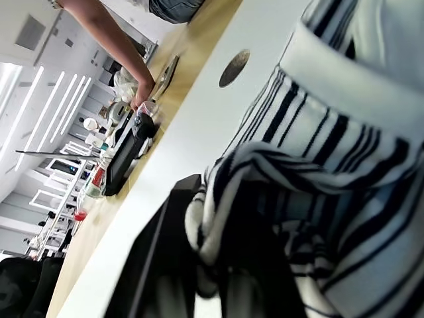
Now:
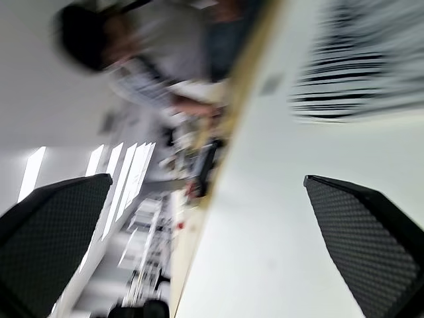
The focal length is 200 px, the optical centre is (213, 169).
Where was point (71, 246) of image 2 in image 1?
on the gripper
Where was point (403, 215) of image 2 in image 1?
on the gripper
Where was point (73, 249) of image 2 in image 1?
on the gripper
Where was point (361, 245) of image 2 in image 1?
on the gripper
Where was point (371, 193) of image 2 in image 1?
on the gripper
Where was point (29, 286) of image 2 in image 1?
on the gripper
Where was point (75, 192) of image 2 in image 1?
on the gripper
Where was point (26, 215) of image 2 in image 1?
on the gripper
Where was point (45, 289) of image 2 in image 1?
on the gripper
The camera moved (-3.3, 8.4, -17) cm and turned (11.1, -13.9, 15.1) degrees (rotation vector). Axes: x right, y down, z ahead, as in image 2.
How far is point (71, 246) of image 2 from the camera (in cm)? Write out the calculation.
In image 1: it moves with the camera, so can't triangulate
Depth: about 7.1 cm
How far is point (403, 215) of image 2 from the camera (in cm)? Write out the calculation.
In image 1: it moves with the camera, so can't triangulate
Depth: about 5.5 cm
